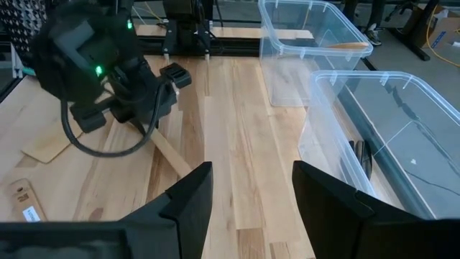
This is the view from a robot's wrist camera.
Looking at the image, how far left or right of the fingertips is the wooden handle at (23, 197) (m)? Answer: 0.317 left
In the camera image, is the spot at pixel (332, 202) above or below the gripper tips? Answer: below
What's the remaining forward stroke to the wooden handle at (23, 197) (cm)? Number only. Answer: 18.2
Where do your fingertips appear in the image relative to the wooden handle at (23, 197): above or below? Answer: above
